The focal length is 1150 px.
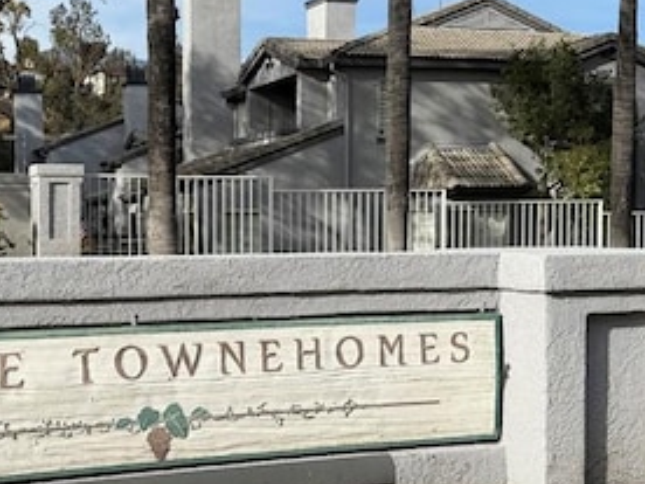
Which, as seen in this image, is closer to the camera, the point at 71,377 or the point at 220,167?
the point at 71,377

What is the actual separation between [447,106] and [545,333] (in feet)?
60.7

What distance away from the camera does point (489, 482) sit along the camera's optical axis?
18.6 ft

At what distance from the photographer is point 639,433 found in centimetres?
583

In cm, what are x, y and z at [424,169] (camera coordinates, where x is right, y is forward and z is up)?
(192, 2248, 138)

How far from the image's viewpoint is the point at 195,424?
16.6ft

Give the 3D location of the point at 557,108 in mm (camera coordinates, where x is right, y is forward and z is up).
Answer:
(4304, 22033, 2457)

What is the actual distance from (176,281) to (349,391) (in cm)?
99

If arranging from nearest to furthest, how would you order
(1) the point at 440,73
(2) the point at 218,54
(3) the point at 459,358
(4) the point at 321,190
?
(3) the point at 459,358
(4) the point at 321,190
(1) the point at 440,73
(2) the point at 218,54

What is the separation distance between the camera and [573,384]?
5532 mm

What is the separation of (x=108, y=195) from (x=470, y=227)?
6281mm

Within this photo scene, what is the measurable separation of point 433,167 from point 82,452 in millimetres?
17807

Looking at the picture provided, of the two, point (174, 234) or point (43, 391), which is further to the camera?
point (174, 234)

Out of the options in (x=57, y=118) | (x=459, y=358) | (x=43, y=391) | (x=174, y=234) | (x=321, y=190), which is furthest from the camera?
(x=57, y=118)

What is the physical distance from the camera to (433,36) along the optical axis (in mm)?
26045

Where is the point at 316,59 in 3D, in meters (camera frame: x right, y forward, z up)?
(-0.14, 23.65, 3.70)

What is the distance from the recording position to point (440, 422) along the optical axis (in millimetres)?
5575

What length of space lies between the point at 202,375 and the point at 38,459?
2.65ft

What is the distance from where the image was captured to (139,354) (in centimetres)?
497

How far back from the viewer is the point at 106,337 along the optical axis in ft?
16.1

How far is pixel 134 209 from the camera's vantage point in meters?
18.6

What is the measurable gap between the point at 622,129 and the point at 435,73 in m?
5.48

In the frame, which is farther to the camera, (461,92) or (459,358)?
(461,92)
